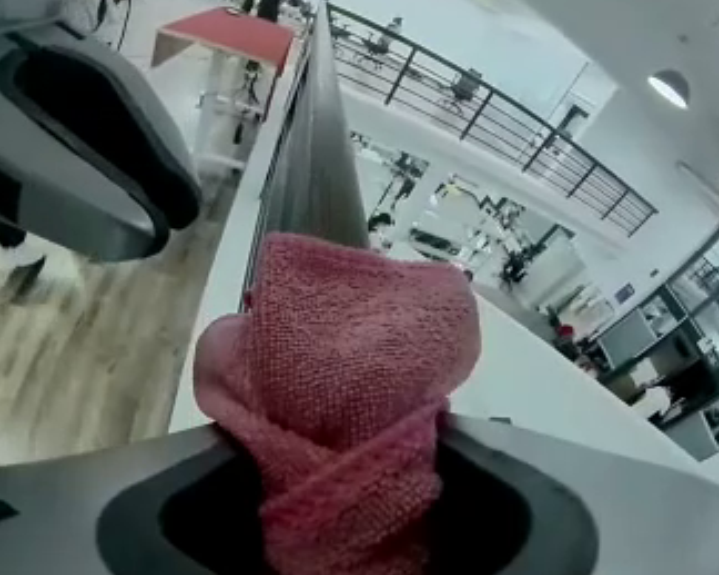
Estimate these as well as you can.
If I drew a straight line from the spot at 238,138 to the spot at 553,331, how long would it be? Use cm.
My estimate is 840.5 centimetres.

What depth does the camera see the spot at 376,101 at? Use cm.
Approximately 426.0 centimetres.

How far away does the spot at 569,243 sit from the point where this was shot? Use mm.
Roughly 7830 millimetres from the viewpoint.

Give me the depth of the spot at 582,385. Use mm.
About 1544 millimetres from the camera.

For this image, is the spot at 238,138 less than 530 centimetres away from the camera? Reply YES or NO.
YES

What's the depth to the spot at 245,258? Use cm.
151.9 centimetres from the camera.

